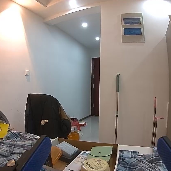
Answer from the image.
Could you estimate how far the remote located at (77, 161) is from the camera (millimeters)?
323 mm

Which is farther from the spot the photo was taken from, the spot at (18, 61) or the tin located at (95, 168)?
the spot at (18, 61)

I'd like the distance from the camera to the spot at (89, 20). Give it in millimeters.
2507 mm

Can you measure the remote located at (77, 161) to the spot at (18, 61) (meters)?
2.042 m

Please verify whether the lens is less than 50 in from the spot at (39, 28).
no

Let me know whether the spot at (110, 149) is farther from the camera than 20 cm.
yes

